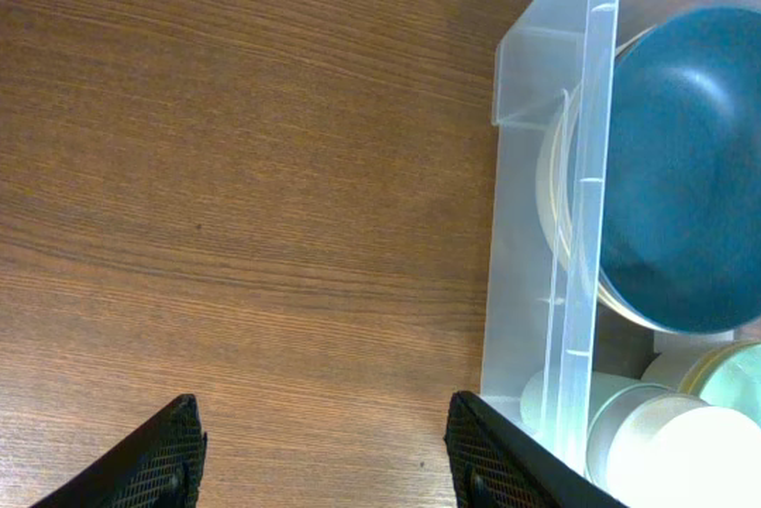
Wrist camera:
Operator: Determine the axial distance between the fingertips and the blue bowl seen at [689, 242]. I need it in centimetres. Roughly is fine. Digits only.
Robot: 24
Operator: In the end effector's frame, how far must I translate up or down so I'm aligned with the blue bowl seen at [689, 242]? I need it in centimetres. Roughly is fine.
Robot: down by 7
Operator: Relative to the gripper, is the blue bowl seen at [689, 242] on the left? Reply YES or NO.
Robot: NO
